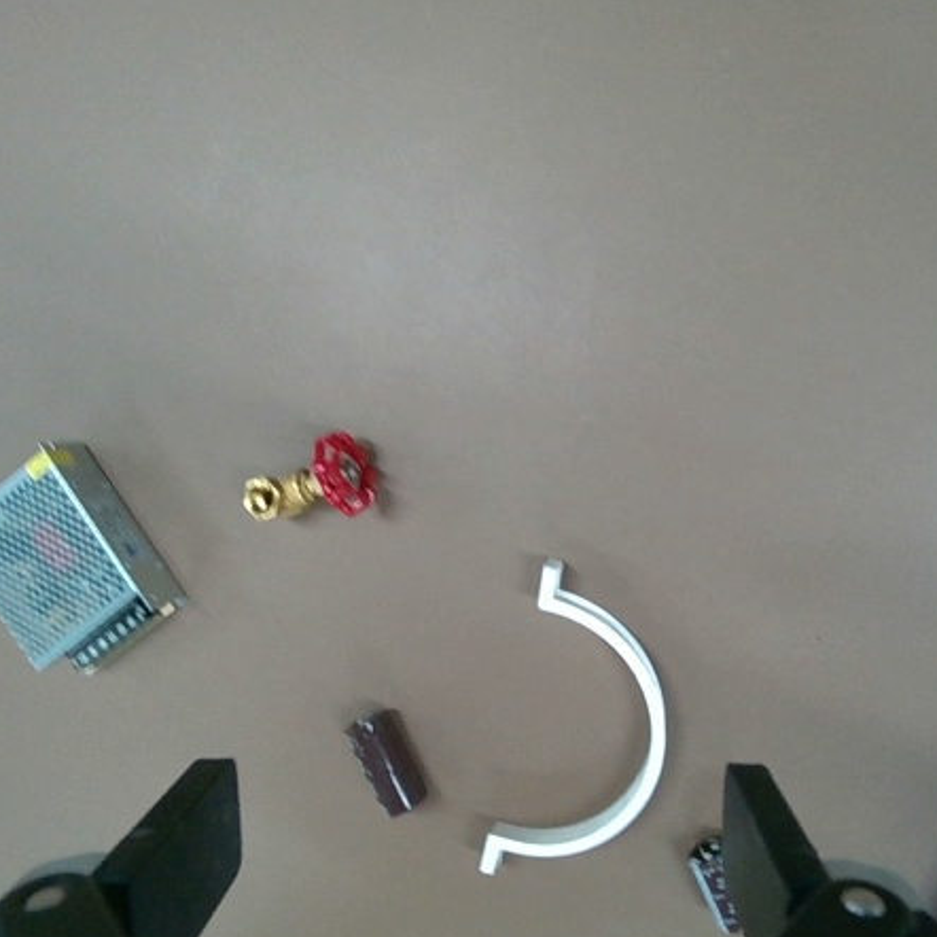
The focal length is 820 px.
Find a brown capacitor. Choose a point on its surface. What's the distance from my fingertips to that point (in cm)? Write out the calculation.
Where the fingertips would meet: pixel (480, 807), depth ≈ 16.4 cm
Brown capacitor: pixel (382, 747), depth ≈ 51.2 cm
Ahead = object depth - fingertip depth = 51.2 - 16.4 = 34.8 cm
Right of the fingertips ≈ -8.3 cm
Down from the fingertips ≈ 9.4 cm
Total distance = √(ahead² + right² + down²) = √(34.8² + (-8.3)² + 9.4²) = 37.0 cm
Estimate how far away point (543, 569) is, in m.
0.48
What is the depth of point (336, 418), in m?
0.52
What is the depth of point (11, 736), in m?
0.59
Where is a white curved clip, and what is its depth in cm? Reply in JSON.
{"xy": [541, 842], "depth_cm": 50.3}
